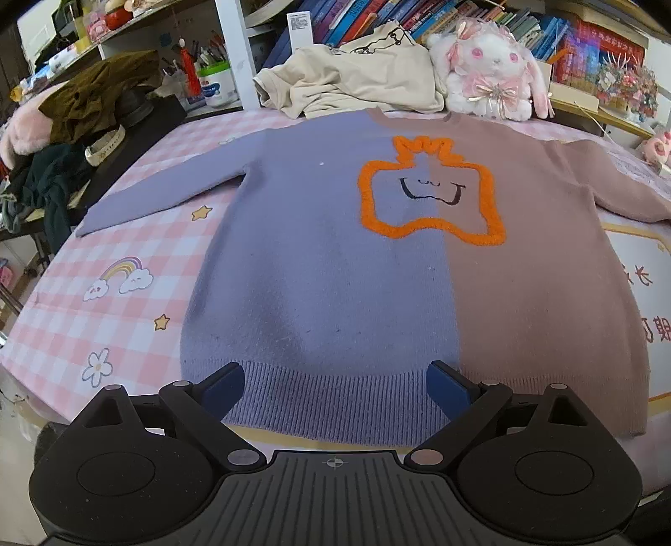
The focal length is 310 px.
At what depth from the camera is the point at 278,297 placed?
0.22 meters

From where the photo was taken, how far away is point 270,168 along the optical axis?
332 millimetres

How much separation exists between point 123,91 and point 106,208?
285 millimetres

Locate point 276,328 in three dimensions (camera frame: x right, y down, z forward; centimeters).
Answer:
(-3.9, 2.5, 20.1)

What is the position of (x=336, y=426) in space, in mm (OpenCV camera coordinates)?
(0, 72, 156)

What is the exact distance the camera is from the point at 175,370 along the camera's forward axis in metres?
0.20

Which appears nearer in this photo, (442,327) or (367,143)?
(442,327)

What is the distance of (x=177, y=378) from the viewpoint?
0.19 m

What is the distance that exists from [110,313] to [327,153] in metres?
0.29

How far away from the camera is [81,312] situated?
9.65 inches

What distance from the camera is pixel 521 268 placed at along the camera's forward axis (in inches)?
8.41

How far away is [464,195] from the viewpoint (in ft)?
0.90

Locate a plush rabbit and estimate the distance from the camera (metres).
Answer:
[491, 76], 0.355 metres

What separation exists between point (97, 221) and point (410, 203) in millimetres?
417

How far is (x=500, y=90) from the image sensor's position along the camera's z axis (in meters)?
0.37

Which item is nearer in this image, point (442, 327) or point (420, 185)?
point (442, 327)

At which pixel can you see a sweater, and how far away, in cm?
[336, 261], 23.5 cm

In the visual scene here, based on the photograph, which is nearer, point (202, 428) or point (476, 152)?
point (202, 428)

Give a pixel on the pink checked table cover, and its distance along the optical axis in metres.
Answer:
(126,269), 0.274 metres

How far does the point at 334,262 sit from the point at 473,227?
0.404ft

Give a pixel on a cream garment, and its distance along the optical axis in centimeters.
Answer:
(357, 80), 42.5 centimeters
